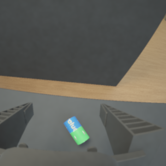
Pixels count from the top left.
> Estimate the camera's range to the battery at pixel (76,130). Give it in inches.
Roughly 8 inches
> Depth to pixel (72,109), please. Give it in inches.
Roughly 9 inches
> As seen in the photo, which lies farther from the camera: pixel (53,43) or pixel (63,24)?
Pixel (53,43)
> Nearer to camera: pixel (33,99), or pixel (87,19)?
Pixel (33,99)
